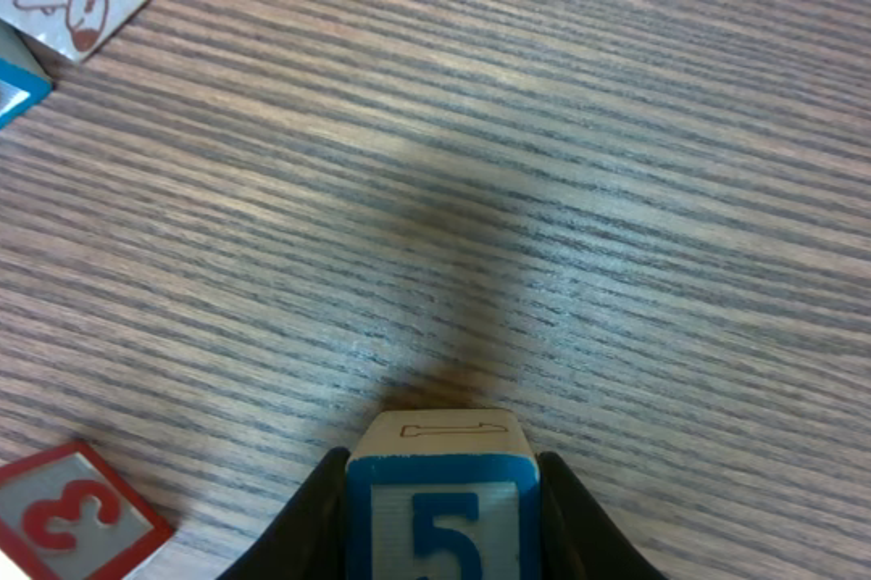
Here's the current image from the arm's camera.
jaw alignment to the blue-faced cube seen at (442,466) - left by 0.1 inches / up by 0.6 inches
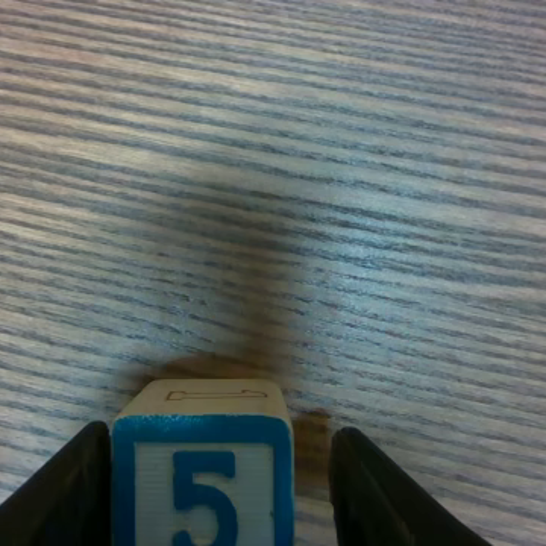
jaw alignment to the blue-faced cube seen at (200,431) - left by 0.2 inches / up by 0.6 inches
